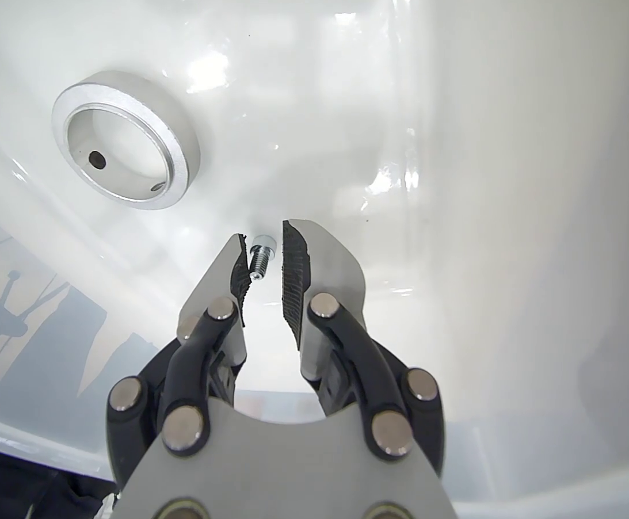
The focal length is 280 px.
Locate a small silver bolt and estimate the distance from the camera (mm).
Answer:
(259, 258), 129 mm

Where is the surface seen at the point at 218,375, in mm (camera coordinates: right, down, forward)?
(-27, 32, 75)

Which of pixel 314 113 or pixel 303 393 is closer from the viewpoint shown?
pixel 314 113

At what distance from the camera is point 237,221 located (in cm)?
13.0

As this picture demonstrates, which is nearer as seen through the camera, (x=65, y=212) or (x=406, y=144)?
(x=406, y=144)

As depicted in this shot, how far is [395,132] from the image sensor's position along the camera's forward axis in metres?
0.095

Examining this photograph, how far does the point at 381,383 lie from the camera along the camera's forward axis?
7.0cm

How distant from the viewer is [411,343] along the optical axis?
0.668 ft

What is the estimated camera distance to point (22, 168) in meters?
0.111

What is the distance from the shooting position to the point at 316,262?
0.101 metres

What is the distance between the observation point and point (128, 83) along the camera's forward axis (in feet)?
0.255

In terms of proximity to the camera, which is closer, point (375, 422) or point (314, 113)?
point (375, 422)

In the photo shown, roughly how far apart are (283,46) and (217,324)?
8.5 centimetres

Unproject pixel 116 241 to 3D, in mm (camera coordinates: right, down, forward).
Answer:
(-113, -10, 145)

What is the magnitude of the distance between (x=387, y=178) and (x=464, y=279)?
0.078 metres

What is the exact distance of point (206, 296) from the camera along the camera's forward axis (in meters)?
0.092

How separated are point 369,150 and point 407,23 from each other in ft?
0.127

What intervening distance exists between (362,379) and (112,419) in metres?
0.060

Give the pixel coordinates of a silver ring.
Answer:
[126, 147]
